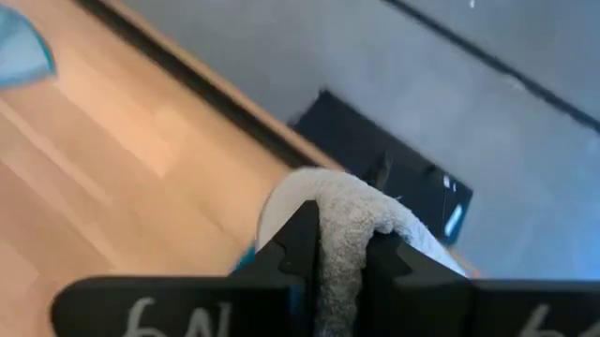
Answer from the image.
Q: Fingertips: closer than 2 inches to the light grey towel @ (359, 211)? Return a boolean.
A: true
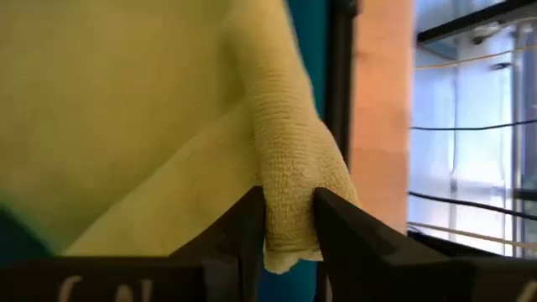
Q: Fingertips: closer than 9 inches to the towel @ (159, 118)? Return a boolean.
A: true
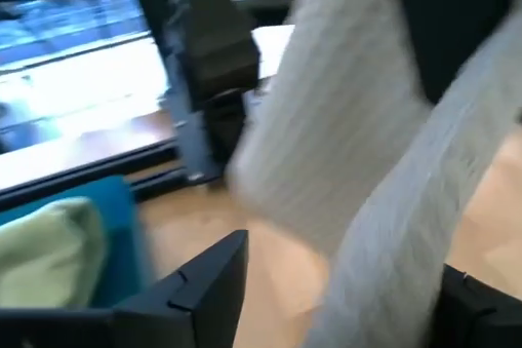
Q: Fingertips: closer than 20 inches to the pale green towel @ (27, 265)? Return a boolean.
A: true
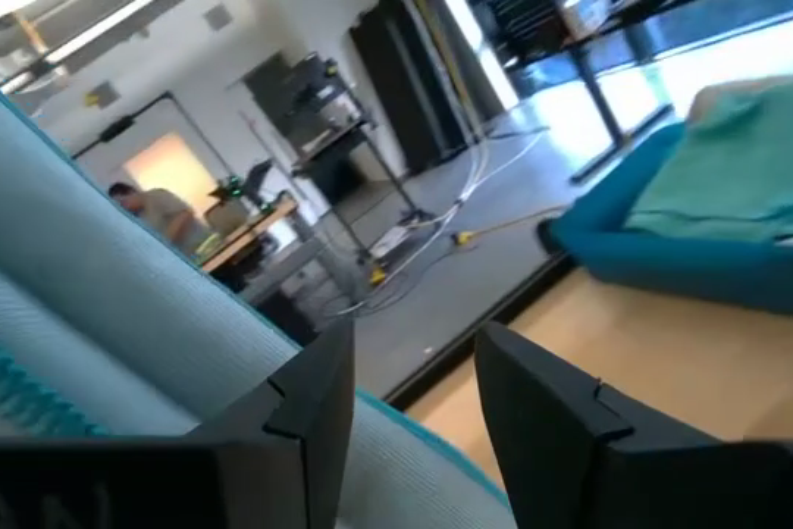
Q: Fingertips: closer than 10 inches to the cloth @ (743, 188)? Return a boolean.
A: false
